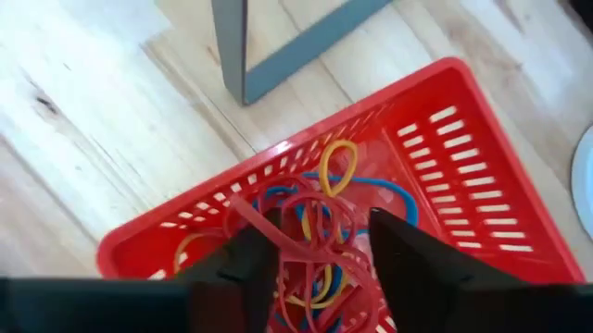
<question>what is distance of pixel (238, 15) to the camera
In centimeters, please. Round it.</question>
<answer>Pixel (238, 15) sits 8 centimeters from the camera.</answer>
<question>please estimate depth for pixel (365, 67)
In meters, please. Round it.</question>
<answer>The depth of pixel (365, 67) is 0.18 meters.</answer>
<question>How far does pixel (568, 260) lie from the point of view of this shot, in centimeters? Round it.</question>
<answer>The camera is separated from pixel (568, 260) by 12 centimeters.</answer>
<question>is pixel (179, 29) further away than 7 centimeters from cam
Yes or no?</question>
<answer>Yes</answer>
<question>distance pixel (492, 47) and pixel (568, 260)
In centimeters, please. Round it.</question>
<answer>A straight line from pixel (492, 47) to pixel (568, 260) would be 14 centimeters long.</answer>
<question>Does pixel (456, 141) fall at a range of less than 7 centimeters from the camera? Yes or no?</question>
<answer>No</answer>
